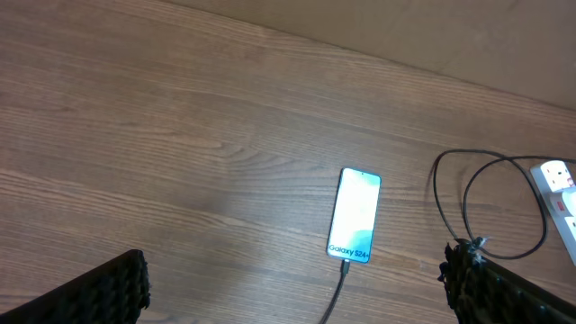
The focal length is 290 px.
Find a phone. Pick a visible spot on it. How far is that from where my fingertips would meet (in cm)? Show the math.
Where the fingertips would meet: at (285, 266), depth ≈ 9.5 cm
Phone: at (351, 238), depth ≈ 50.4 cm
Forward = object depth − fingertip depth = 50.4 − 9.5 = 40.9 cm
Right of the fingertips ≈ 10.9 cm
Down from the fingertips ≈ 9.6 cm
Distance = √(forward² + right² + down²) = √(40.9² + 10.9² + 9.6²) = 43.4 cm
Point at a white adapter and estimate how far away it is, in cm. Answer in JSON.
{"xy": [551, 174], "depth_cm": 56.9}
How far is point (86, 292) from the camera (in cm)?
6.6
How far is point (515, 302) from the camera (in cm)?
6.7
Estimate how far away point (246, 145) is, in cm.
52.2
